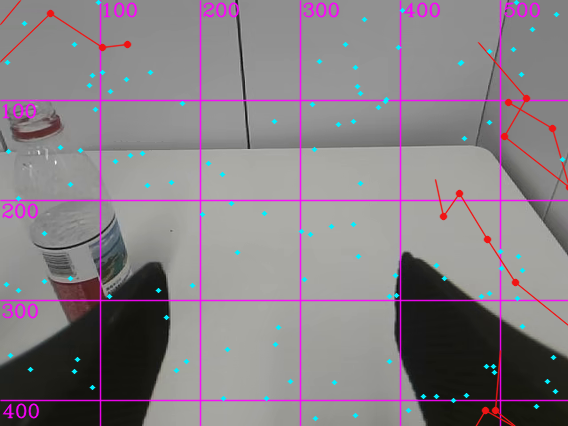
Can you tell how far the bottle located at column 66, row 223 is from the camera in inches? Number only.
12.9
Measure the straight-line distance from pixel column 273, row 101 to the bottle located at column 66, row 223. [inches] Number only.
17.5
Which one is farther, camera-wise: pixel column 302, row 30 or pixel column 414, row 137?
pixel column 414, row 137
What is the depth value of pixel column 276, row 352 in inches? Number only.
15.4
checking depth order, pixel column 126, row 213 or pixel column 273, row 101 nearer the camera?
pixel column 126, row 213
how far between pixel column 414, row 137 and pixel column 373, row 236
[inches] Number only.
11.6
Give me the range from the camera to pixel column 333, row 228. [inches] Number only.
21.2
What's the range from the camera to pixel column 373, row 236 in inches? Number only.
20.5
